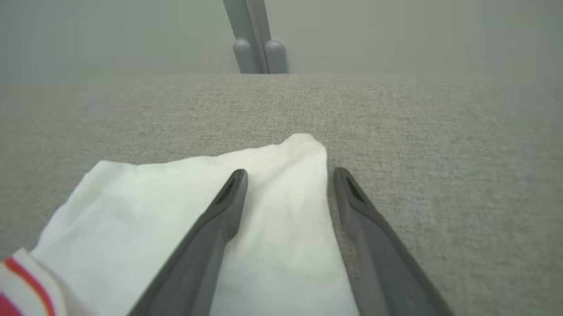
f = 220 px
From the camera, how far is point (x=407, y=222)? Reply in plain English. Relative to the camera, point (x=407, y=222) sits at a depth of 11.2cm.
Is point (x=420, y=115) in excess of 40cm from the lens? no
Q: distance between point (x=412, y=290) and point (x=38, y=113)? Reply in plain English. The 3D distance between point (x=412, y=290) and point (x=38, y=113) comes to 33.2cm.
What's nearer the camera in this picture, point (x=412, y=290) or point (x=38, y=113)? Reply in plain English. Checking point (x=412, y=290) against point (x=38, y=113), the one with less depth is point (x=412, y=290).
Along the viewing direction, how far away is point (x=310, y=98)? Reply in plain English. The camera sees point (x=310, y=98) at a depth of 16.7cm.
